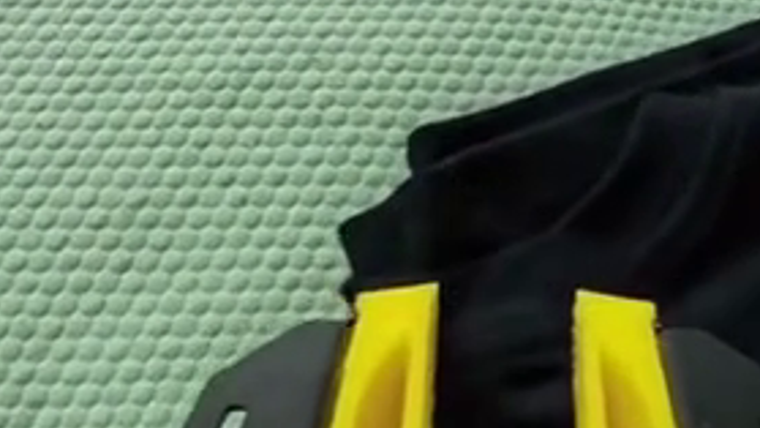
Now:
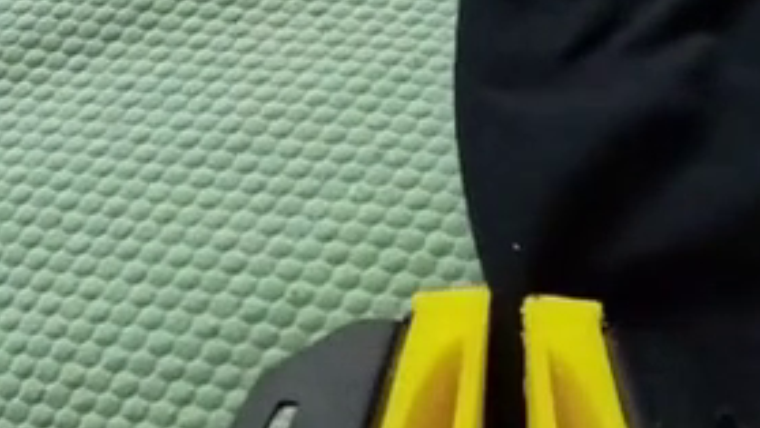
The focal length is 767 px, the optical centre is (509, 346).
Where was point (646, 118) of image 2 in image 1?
out of view
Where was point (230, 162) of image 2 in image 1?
out of view
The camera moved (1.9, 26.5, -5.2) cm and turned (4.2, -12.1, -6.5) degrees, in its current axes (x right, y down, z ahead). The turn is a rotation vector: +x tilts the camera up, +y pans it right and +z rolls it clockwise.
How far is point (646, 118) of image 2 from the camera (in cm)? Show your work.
Match in image 1: out of view, so can't triangulate
Depth ≈ 23.4 cm
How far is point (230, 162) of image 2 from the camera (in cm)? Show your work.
Match in image 1: out of view, so can't triangulate
Depth ≈ 23.2 cm
